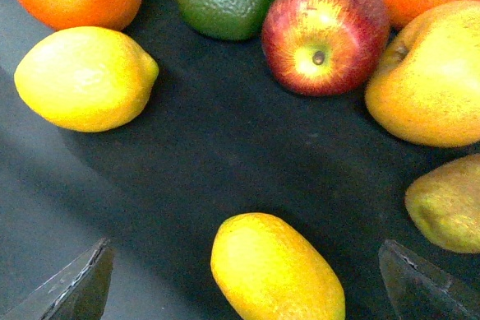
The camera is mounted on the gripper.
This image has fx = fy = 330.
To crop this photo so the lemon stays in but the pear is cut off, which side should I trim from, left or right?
Right
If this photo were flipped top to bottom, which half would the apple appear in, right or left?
Right
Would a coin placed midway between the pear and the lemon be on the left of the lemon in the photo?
No
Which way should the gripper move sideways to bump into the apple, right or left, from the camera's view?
Right
